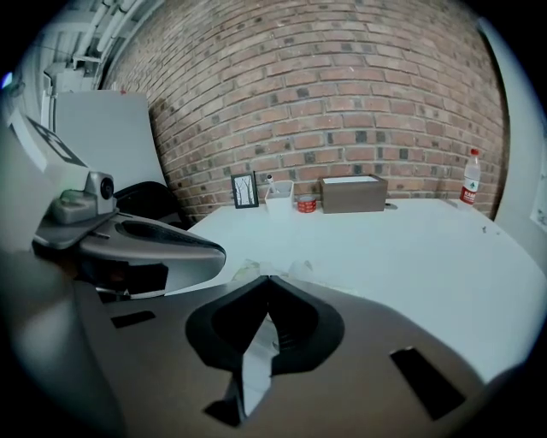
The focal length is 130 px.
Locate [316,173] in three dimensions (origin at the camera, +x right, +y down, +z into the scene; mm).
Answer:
(168, -157, 454)

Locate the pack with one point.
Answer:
(241, 269)

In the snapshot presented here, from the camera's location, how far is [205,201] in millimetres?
666

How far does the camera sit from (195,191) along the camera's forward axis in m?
0.652

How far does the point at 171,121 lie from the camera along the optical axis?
0.487 metres

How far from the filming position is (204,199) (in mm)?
661

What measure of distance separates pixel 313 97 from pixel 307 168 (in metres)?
0.254

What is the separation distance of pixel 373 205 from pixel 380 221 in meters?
0.059

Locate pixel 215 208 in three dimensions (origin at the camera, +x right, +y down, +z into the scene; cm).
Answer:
(-30.3, -3.8, 66.6)

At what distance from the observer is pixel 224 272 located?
0.248 m

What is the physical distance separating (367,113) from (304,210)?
405 mm

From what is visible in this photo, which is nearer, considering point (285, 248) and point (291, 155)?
point (285, 248)

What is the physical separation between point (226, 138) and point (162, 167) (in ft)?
1.716

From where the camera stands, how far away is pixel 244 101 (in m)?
0.390

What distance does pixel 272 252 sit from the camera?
0.281m

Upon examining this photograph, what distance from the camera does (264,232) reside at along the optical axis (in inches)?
14.24

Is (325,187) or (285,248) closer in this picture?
(285,248)
